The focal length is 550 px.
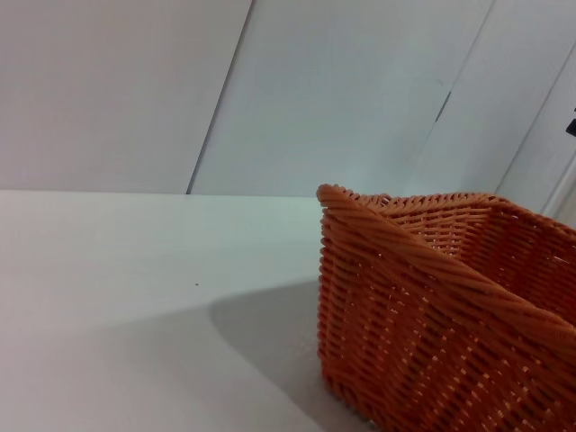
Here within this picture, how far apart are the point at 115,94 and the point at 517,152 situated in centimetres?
76.0

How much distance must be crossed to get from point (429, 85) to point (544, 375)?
0.499 metres

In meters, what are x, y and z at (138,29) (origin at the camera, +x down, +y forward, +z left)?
(-0.143, 0.416, 0.108)

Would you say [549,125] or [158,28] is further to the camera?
[549,125]

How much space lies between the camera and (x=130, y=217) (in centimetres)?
46.3

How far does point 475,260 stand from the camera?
482 mm

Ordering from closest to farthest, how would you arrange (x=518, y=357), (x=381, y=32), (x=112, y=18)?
(x=518, y=357), (x=112, y=18), (x=381, y=32)

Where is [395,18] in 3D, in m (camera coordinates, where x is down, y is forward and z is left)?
(-0.208, 0.575, -0.118)

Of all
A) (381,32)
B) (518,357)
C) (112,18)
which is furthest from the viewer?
(381,32)

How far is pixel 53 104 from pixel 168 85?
0.305 feet

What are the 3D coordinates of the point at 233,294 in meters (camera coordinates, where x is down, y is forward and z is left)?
(0.058, 0.418, 0.037)

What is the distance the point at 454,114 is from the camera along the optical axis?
0.758 meters

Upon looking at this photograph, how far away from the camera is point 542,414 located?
251mm

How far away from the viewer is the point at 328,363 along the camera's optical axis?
346mm

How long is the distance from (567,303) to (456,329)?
0.245 metres

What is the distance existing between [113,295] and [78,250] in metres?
0.055

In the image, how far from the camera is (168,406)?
0.292 metres

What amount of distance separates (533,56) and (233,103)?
524 mm

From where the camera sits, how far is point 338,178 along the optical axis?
0.677m

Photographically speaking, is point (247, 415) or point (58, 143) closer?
point (247, 415)

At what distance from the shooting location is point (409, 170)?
77.0cm

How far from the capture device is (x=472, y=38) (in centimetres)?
68.1

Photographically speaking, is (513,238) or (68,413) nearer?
(68,413)
